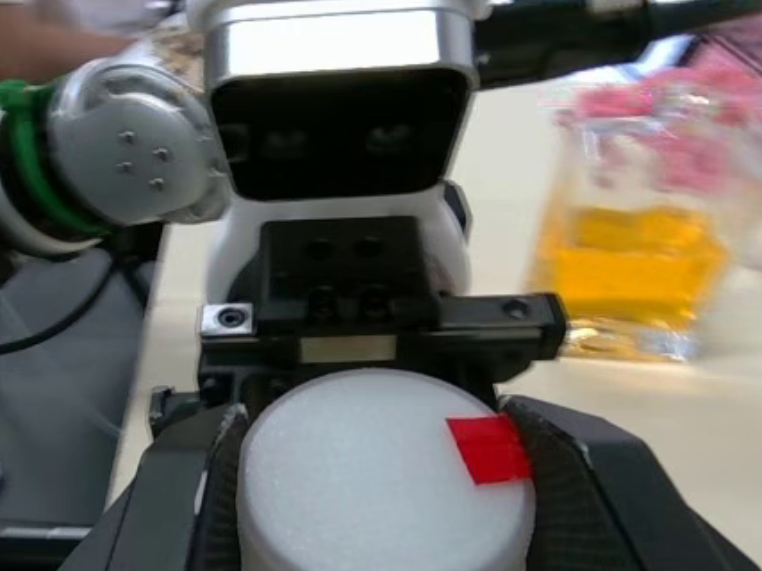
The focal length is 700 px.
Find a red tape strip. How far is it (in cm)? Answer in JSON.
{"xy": [493, 454], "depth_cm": 8.9}
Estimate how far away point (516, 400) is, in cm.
9.7
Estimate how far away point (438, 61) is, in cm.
9.7
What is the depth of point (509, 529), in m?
0.082
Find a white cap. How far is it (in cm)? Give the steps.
Pixel: (386, 564)
Edge pixels: (241, 536), (529, 536)
Span in pixels = 529 − 241 = 288 px
Real span ≈ 3.4 cm
Depth = focal length × real span ÷ span in pixels = 700 × 3.4 ÷ 288 = 8.3 cm
